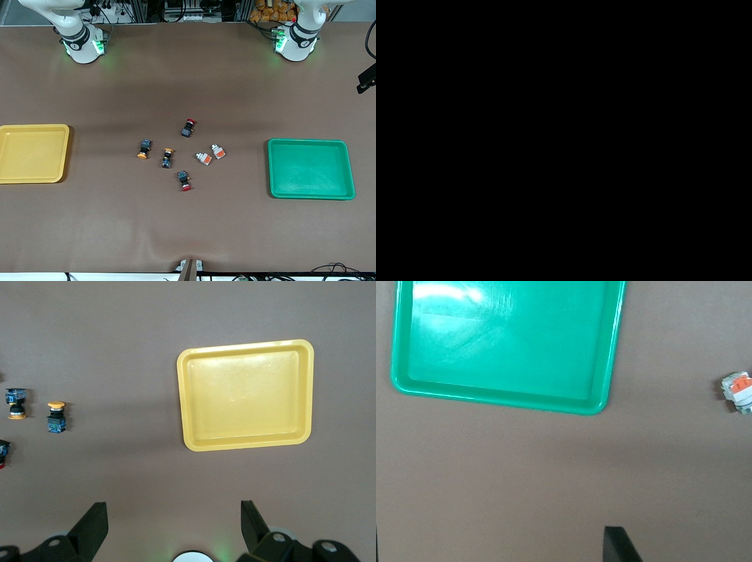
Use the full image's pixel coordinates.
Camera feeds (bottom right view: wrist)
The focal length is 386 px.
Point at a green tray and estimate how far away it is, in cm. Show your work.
Location: (511, 319)
Endpoints: (394, 306), (618, 332)
Size in pixels = √((618 − 394)² + (332 − 306)²) = 226 px
True size ≈ 33.7 cm
Depth = focal length × true size ÷ size in pixels = 386 × 33.7 ÷ 226 = 57.6 cm
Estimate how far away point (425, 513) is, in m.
0.658
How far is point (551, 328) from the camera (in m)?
0.598
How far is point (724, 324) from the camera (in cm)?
59.8
